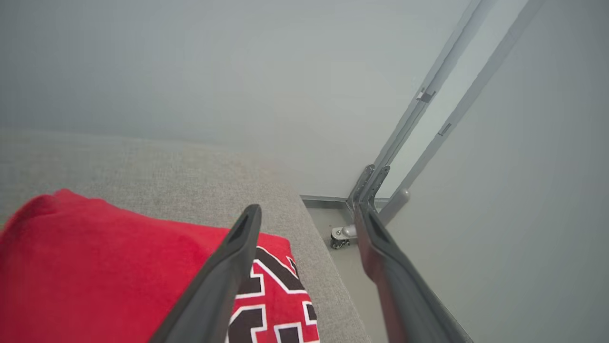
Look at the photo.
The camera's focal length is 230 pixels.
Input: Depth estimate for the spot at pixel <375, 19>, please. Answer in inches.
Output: 19.7
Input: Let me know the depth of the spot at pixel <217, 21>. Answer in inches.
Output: 17.1
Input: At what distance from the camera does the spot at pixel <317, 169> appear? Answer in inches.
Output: 28.7
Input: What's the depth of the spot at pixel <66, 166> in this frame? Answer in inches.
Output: 8.5
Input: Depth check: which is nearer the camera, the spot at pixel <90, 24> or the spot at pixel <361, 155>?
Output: spot at pixel <90, 24>
